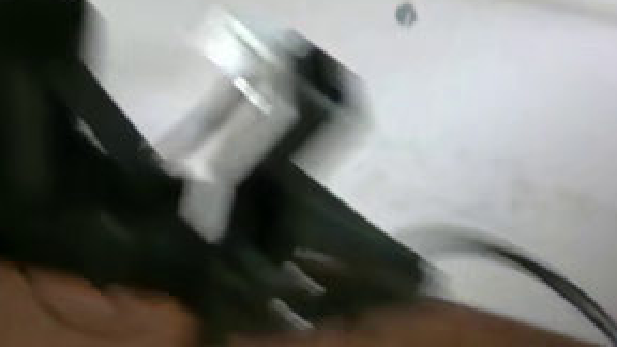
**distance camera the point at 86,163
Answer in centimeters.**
25.2 centimeters or so.

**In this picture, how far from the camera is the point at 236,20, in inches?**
24.7 inches or so.

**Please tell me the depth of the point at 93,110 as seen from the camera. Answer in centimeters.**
Estimated at 23.9 centimeters.

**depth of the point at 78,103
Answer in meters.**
I'd say 0.230 meters.

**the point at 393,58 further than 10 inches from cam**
yes

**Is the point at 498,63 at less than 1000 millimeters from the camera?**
yes

